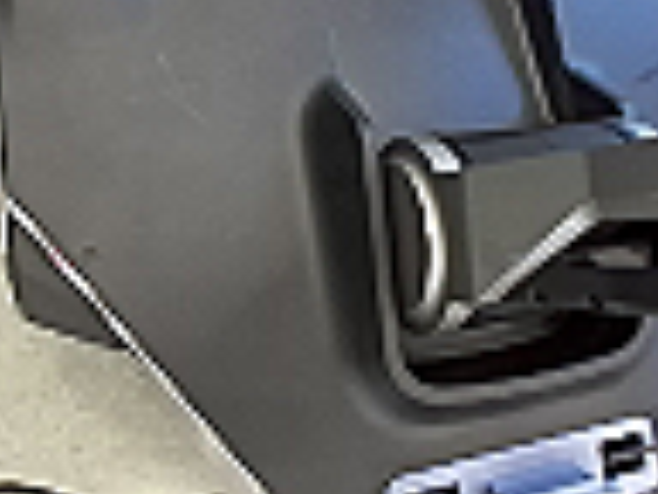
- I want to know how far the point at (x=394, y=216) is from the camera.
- approx. 38.1 cm
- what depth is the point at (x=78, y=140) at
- approx. 38.5 cm
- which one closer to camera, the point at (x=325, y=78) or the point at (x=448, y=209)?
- the point at (x=448, y=209)
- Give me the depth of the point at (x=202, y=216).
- approx. 39.7 cm
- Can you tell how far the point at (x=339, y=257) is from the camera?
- approx. 41.0 cm
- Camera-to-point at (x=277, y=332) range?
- approx. 39.9 cm
